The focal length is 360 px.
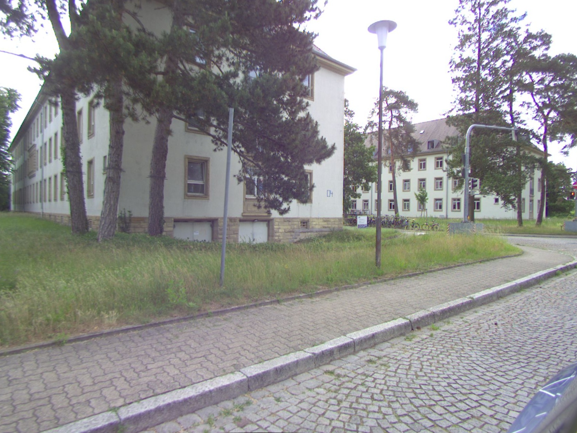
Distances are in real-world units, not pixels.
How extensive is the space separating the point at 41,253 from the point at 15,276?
4.47 meters

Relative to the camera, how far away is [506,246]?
14.4 meters

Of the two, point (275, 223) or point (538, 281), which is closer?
point (538, 281)

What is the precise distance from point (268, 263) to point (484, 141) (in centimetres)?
3115

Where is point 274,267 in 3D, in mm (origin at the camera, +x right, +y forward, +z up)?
(-280, 7139, -970)

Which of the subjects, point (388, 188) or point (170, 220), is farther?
point (388, 188)

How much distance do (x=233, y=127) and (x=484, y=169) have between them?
3384cm

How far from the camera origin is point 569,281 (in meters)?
8.95

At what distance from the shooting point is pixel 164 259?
20.5 ft

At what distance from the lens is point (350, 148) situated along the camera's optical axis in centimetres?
3889

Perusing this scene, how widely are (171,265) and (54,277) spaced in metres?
1.82

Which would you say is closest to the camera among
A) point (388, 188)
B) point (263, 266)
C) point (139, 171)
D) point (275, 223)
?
point (263, 266)

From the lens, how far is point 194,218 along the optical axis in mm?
19362

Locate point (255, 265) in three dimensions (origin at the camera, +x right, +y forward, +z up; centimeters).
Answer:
(-64, 688, -91)

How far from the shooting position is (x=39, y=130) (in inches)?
1387

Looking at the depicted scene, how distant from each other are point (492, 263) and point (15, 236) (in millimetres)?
16236

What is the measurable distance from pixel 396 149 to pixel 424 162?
11527mm

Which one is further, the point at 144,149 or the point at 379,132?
the point at 144,149

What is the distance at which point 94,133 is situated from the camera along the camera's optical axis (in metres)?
19.4

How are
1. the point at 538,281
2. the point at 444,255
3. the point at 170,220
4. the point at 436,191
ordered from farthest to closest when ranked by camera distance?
the point at 436,191
the point at 170,220
the point at 444,255
the point at 538,281

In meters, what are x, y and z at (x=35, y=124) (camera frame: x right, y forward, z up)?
(-28.13, 37.75, 9.84)

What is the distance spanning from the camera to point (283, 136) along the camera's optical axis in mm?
12220

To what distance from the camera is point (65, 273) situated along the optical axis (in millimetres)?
5528
